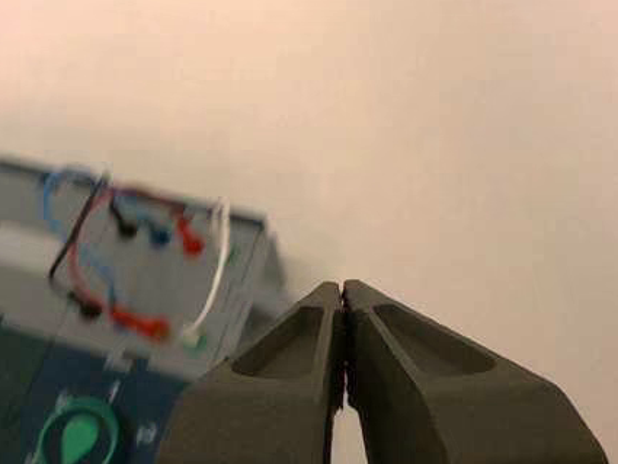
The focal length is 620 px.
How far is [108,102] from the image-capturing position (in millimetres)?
552

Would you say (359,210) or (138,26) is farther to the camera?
(138,26)

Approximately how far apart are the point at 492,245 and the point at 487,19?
0.226 m

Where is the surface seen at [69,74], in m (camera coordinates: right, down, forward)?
(-0.224, -0.147, 0.570)

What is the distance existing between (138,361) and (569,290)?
0.301m

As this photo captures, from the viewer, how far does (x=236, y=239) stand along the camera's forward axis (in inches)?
15.73

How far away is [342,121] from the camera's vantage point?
52.3cm

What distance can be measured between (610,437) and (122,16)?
547 mm

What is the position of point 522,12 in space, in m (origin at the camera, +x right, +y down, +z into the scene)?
(0.197, -0.203, 0.559)

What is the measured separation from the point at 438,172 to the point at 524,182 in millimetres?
67

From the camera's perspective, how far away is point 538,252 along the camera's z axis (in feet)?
1.515

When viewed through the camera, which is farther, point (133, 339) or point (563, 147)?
point (563, 147)

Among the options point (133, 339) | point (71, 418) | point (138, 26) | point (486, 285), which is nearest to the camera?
point (71, 418)

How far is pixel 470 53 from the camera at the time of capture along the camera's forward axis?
1.785 feet

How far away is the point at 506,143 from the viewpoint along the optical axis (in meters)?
0.502

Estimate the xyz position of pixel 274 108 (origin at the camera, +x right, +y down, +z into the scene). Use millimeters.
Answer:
(-30, -108, 535)

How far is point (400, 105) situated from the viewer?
20.69 inches

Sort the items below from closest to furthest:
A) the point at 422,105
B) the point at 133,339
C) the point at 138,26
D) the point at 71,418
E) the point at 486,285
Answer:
the point at 71,418 < the point at 133,339 < the point at 486,285 < the point at 422,105 < the point at 138,26

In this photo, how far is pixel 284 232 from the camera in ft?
1.586

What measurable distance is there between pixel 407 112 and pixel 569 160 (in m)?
0.135

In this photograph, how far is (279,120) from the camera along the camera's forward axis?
529 millimetres

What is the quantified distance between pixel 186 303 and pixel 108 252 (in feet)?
0.216
